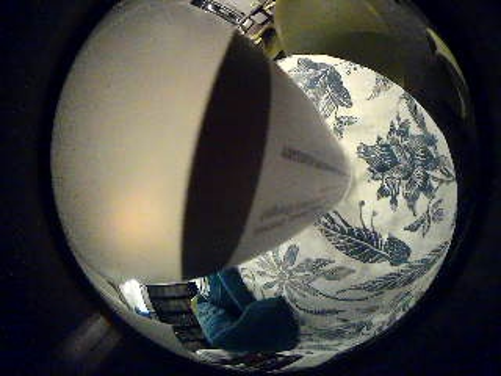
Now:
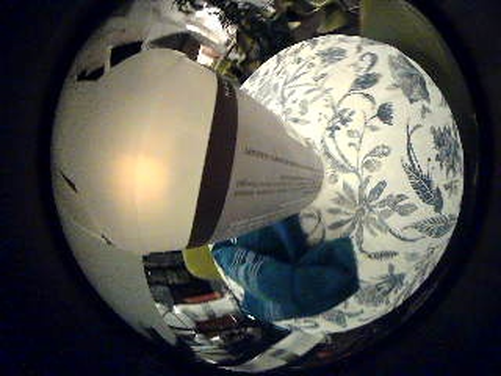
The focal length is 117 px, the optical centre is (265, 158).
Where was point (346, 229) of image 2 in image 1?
[277, 289]
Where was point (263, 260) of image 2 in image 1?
[219, 313]
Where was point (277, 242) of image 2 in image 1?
[230, 298]
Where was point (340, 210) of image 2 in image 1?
[265, 273]
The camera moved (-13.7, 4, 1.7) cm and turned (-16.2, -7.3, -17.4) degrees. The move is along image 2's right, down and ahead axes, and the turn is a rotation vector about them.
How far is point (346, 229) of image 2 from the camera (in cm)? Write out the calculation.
Same point in image 1: (277, 289)
Lens distortion: too large to triangulate
Depth by eye ≈ 13.4 cm
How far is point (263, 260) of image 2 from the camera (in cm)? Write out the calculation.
Same point in image 1: (219, 313)
Lens distortion: too large to triangulate
Depth by eye ≈ 15.1 cm
